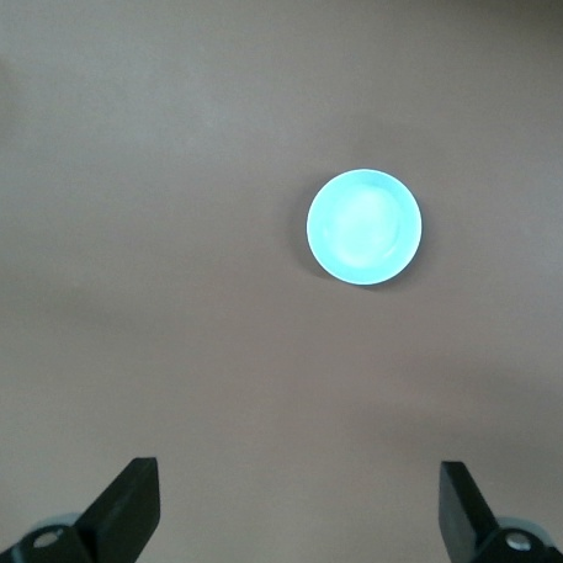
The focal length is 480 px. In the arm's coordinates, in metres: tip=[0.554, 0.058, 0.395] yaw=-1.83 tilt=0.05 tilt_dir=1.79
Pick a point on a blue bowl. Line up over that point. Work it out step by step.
Blue bowl: at (365, 226)
Going straight down, the gripper lands at: (338, 301)
Gap right in the image ≈ 0.032 m
Gap up in the image ≈ 0.087 m
Image right, in the arm's axes = (cos(yaw), sin(yaw)) = (cos(-1.83), sin(-1.83)) = (-0.256, -0.967)
Image up, in the arm's axes = (-sin(yaw), cos(yaw)) = (0.967, -0.256)
Move = gap right × image right + gap up × image up = 0.032 × (-0.256, -0.967) + 0.087 × (0.967, -0.256) = (0.076, -0.053) m
Goal = tip + move = (0.554, 0.058) + (0.076, -0.053) = (0.630, 0.005) m
Distance to move = √(0.076² + (-0.053)²) = 0.093 m
Lined up before moving (within 0.02 m)? 0.093 ≥ 0.02, so no
